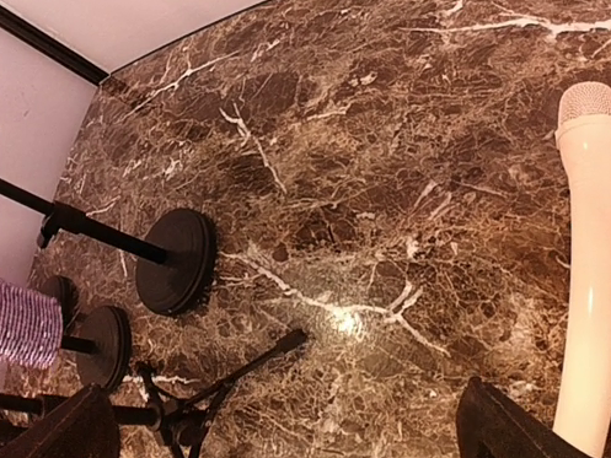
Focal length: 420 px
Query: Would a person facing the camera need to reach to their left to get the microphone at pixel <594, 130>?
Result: Yes.
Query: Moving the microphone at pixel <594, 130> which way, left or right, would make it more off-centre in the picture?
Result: Right.
